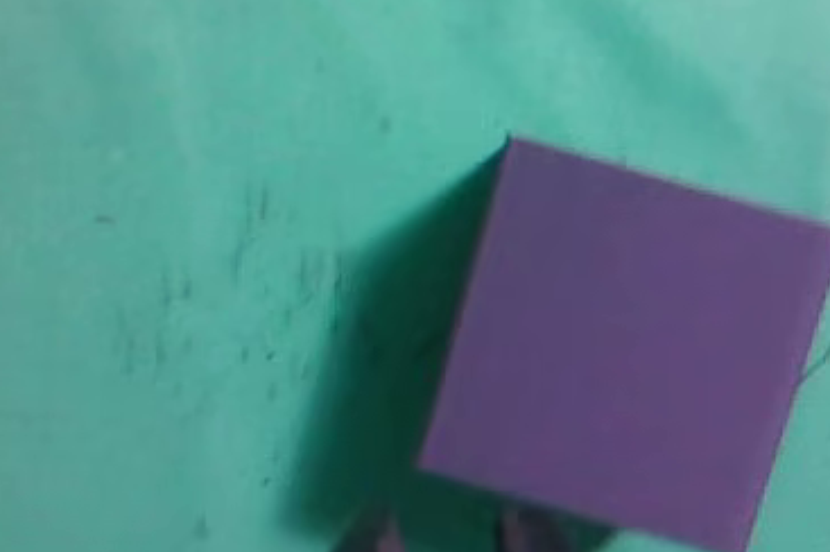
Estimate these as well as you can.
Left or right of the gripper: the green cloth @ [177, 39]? left
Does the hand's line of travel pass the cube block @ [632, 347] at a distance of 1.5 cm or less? No
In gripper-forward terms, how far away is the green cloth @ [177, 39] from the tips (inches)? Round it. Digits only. 5
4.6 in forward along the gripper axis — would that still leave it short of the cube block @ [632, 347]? No
